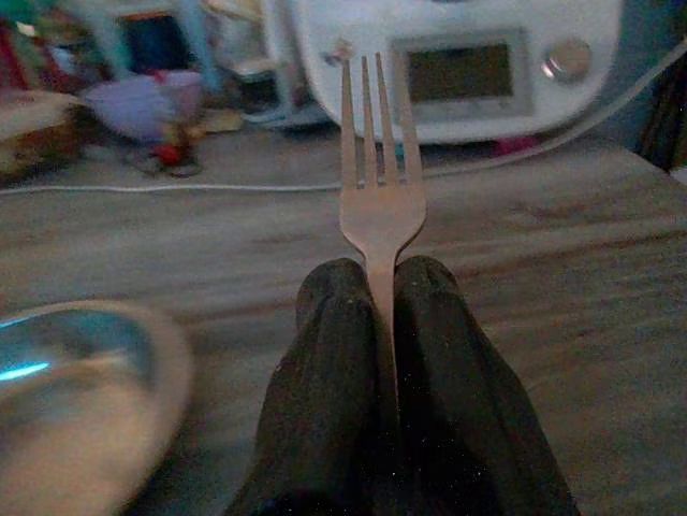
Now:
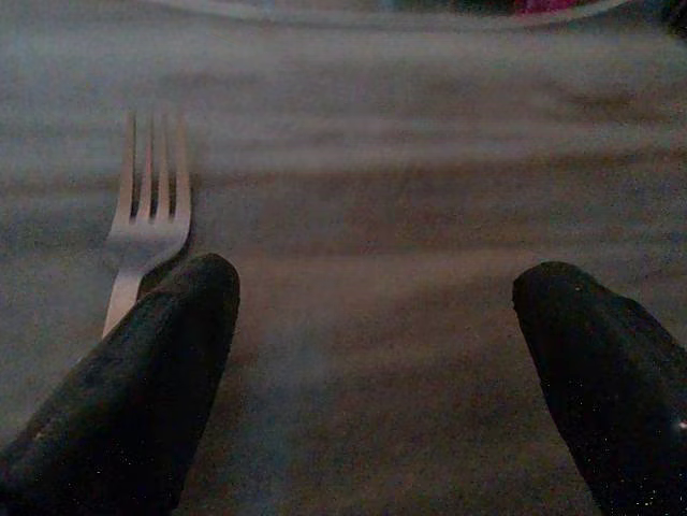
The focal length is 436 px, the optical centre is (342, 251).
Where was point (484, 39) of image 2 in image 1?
[480, 191]
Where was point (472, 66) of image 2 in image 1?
[472, 211]
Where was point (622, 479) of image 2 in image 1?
on the gripper
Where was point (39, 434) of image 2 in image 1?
on the gripper
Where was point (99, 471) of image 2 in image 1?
on the gripper
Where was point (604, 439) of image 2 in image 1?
on the gripper
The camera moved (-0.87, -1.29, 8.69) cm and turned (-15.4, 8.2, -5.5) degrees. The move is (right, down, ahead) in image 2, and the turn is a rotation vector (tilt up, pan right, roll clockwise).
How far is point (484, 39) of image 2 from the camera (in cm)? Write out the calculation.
Same point in image 1: (480, 191)
Lens distortion: small
With the camera's turn undone = (480, 191) rotated by (15.4, -8.2, 5.5) degrees = (432, 80)
Shift in x = 432 - 484 = -52 px
Pixels from centre = 432 - 342 = 90 px
Depth = (focal length · move right - pixels from centre · move ahead) / shift = (436 · (-0.87) - 90 · 8.69) / (-52) = (-379.32 - 782.1) / (-52) = -1161.42 / (-52) = 22.3 cm
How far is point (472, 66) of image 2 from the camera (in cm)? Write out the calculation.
Same point in image 1: (472, 211)
Lens distortion: small
With the camera's turn undone = (472, 211) rotated by (15.4, -8.2, 5.5) degrees = (421, 101)
Shift in x = 421 - 472 = -51 px
Pixels from centre = 421 - 342 = 79 px
Depth = (focal length · move right - pixels from centre · move ahead) / shift = (436 · (-0.87) - 79 · 8.69) / (-51) = (-379.32 - 686.51) / (-51) = -1065.83 / (-51) = 20.9 cm
